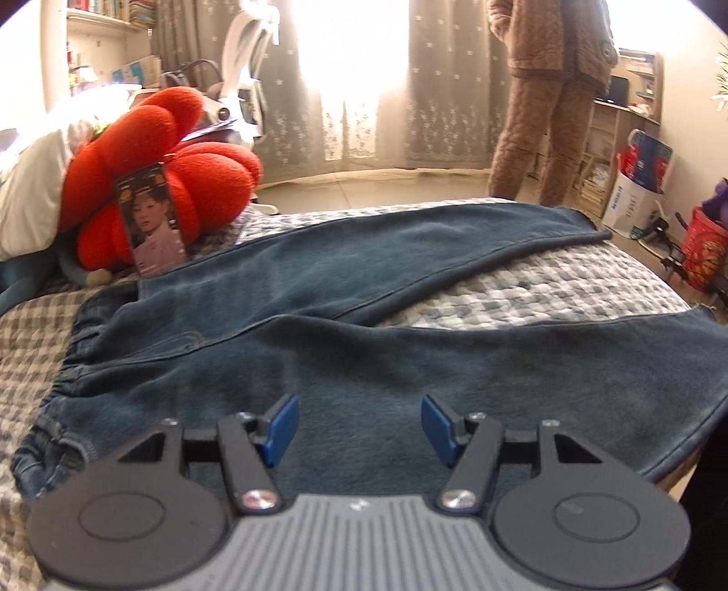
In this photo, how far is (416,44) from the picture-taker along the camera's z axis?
1493 millimetres

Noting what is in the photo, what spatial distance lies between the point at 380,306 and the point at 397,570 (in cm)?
26.5

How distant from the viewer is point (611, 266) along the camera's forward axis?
0.383m

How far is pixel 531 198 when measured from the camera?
5.822 feet

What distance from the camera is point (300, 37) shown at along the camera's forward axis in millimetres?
1390

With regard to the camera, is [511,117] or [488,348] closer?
[488,348]

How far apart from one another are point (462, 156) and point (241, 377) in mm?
2245

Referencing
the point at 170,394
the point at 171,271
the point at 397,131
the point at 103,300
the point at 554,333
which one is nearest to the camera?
the point at 170,394

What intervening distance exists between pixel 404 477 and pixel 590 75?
1.397 m

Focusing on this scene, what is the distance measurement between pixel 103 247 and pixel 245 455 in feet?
1.605

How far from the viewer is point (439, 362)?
23.7 centimetres

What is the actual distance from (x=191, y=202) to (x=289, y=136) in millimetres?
1665

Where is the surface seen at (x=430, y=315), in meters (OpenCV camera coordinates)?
(0.066, -0.005, 0.304)

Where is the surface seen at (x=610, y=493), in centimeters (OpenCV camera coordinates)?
(5.2, 3.5, 4.8)

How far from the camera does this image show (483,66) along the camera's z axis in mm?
1606

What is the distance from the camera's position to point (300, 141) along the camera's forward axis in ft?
5.946

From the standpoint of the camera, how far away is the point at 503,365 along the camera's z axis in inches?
9.17

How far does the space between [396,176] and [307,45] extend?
1.013 meters

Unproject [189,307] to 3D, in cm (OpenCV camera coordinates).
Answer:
(-16.1, -1.2, 29.6)

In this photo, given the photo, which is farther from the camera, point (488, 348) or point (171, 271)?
point (171, 271)

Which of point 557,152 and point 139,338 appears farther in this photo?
point 557,152

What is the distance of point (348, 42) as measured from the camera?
1.458 meters

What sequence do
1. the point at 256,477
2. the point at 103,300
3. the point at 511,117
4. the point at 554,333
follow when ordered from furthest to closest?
1. the point at 511,117
2. the point at 103,300
3. the point at 554,333
4. the point at 256,477
